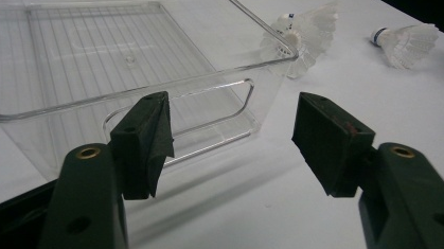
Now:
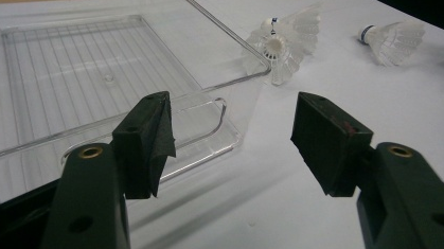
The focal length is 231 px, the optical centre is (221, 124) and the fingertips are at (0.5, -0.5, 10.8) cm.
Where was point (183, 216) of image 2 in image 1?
[202, 195]
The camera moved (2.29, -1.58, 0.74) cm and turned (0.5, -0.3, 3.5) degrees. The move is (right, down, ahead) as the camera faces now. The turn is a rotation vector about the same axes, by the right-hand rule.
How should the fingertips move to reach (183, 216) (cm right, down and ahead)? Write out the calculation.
In image 1: (202, 195)
Lens distortion: small
Corrected for the turn = (202, 195) rotated by (-0.5, 0.3, -3.5) degrees = (208, 198)
Parallax in x = 208 - 183 = 25 px
Pixels from centre = 208 - 221 = -13 px
Depth = (focal length * move right - pixels from centre * move ahead) / parallax = (231 * 2.29 - (-13) * 0.74) / 25 = (528.99 - (-9.62)) / 25 = 538.61 / 25 = 21.5 cm
Right of the camera = (x - centre x) * depth / focal length = (183 - 221) * 21.5 / 231 = -3.5 cm
Down from the camera = (y - centre y) * depth / focal length = (216 - 124) * 21.5 / 231 = 8.6 cm
From the fingertips = (right, down, depth) - fingertips = (-3.5, 8.6, 21.5) - (0.5, -0.5, 10.8) = (-4.0, 9.1, 10.7) cm
Is that point where the fingertips would close? no
